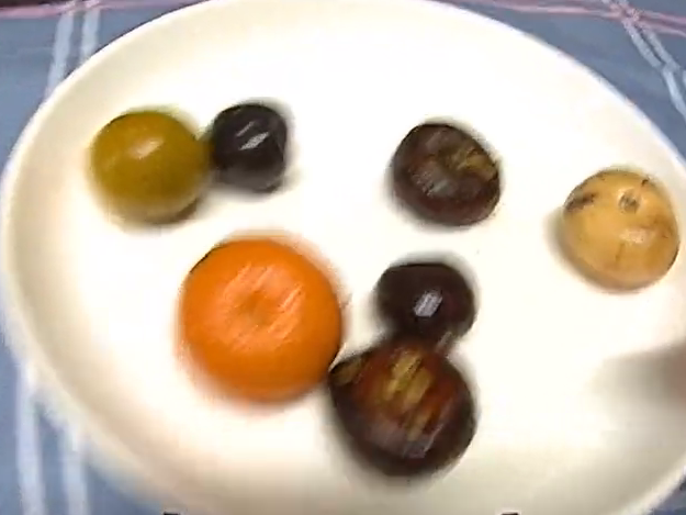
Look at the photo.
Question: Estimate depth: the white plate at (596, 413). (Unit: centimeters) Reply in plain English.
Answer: The distance between the lens and the white plate at (596, 413) is 21.0 centimeters.

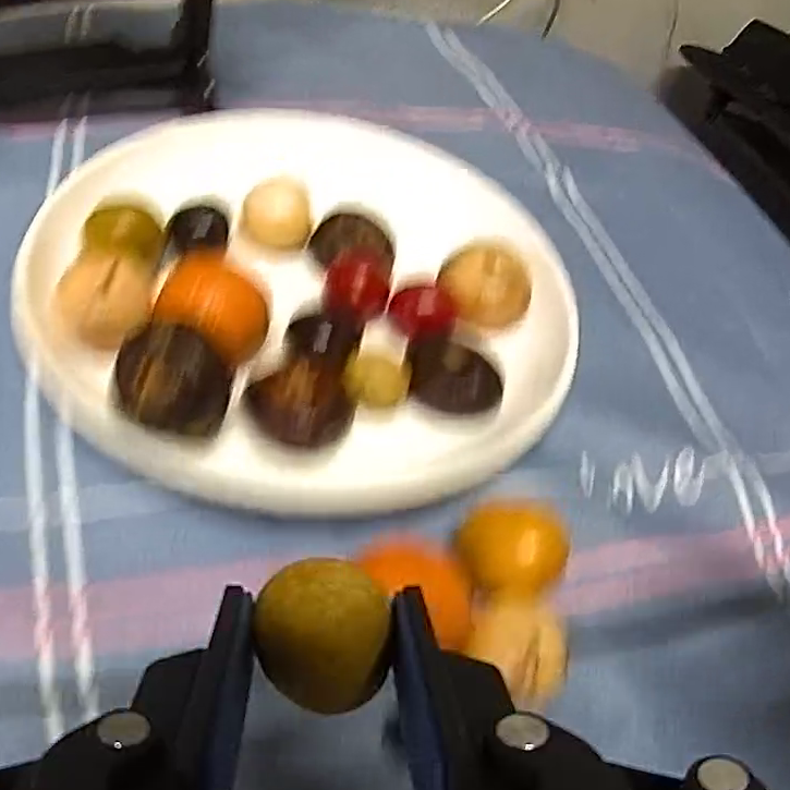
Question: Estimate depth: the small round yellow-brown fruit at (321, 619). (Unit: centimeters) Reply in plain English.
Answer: The distance between the lens and the small round yellow-brown fruit at (321, 619) is 11.7 centimeters.

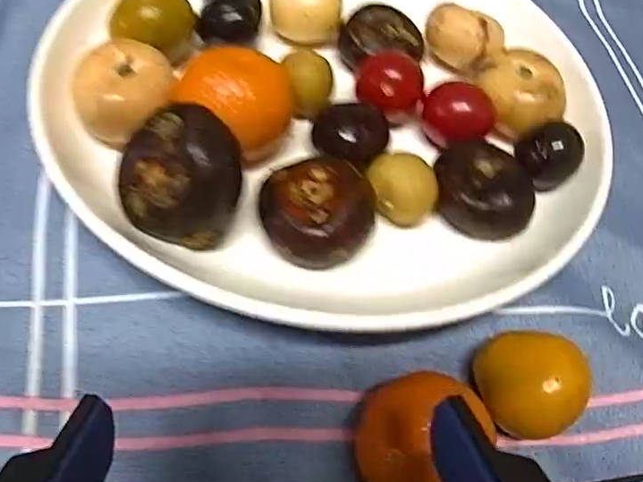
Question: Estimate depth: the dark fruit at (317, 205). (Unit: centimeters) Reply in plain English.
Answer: The distance between the lens and the dark fruit at (317, 205) is 18.5 centimeters.

